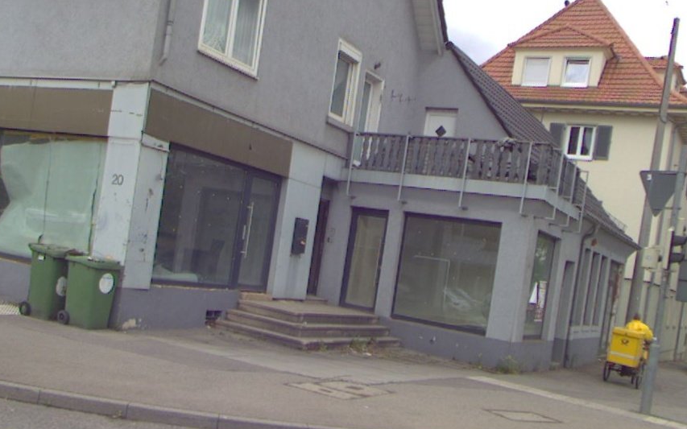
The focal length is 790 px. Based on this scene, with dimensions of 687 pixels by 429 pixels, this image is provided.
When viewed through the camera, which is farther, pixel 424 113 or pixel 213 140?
pixel 424 113

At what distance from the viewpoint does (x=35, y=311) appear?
37.7ft

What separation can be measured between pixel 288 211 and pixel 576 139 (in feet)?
74.0

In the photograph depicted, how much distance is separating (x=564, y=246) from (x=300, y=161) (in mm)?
6434

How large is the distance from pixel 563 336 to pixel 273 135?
896 centimetres

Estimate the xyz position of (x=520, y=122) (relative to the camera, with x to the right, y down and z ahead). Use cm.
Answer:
(465, -232, 2137)

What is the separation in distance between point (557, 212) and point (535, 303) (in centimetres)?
189

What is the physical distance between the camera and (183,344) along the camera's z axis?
1097 cm

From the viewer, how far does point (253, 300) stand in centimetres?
1428

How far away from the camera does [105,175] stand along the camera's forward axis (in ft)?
39.4

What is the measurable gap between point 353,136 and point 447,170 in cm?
229

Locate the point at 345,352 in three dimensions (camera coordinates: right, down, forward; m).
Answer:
(0.03, 2.26, 13.34)

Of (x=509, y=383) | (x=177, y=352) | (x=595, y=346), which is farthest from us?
(x=595, y=346)

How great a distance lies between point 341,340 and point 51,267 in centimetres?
515

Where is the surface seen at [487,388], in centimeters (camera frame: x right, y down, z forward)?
(208, 243, 1151)

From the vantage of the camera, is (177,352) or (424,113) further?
(424,113)

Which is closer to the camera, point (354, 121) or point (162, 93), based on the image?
point (162, 93)

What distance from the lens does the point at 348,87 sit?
57.3 ft

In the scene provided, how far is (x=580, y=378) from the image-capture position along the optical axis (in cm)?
1707

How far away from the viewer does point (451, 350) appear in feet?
52.0

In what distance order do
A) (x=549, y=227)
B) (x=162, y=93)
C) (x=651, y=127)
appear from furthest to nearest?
1. (x=651, y=127)
2. (x=549, y=227)
3. (x=162, y=93)

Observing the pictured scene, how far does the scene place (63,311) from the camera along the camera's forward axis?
11.2 m

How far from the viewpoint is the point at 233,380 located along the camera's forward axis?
332 inches
